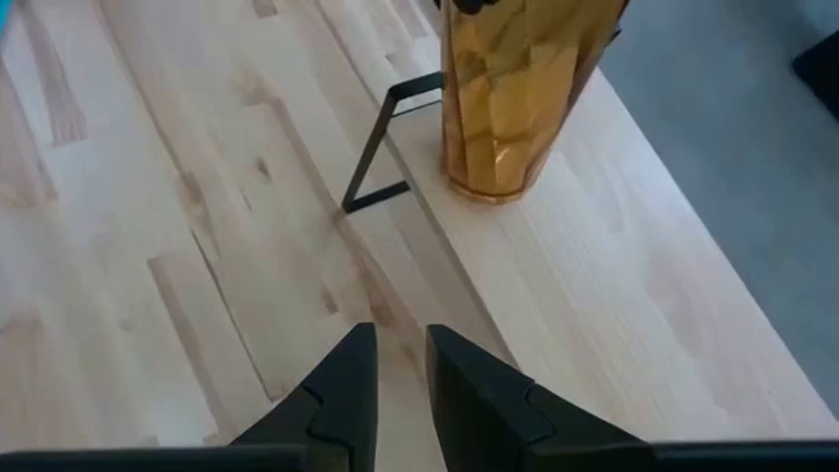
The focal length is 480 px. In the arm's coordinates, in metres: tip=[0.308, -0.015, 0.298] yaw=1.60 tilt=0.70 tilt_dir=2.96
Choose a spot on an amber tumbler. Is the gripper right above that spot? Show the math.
Amber tumbler: at (524, 46)
Where the gripper would land: (314, 402)
Error right in the image ≈ 0.074 m
Error up in the image ≈ 0.150 m
Image right, in the arm's axes = (cos(yaw), sin(yaw)) = (cos(1.60), sin(1.60)) = (-0.029, 1.000)
Image up, in the arm's axes = (-sin(yaw), cos(yaw)) = (-1.000, -0.029)
Move = error right × image right + error up × image up = 0.074 × (-0.029, 1.000) + 0.150 × (-1.000, -0.029) = (-0.152, 0.070) m
Goal = tip + move = (0.308, -0.015) + (-0.152, 0.070) = (0.156, 0.055) m
Length of the move = √((-0.152)² + 0.070²) = 0.167 m
Lined up (within 0.02 m)? 0.167 ≥ 0.02, so no
